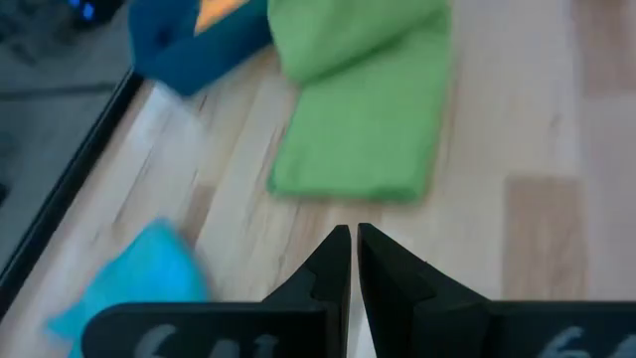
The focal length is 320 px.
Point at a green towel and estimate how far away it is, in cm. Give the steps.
Position in the image: (365, 48)
Edges: (298, 100), (443, 100)
Span in pixels = 443 - 298 = 145 px
True span ≈ 14.9 cm
Distance from the camera = focal length * true span / span in pixels = 320 * 14.9 / 145 = 32.9 cm
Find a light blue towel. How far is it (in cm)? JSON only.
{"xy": [153, 273], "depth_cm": 28.8}
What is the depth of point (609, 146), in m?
0.225
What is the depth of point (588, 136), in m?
0.233
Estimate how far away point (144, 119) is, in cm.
44.3
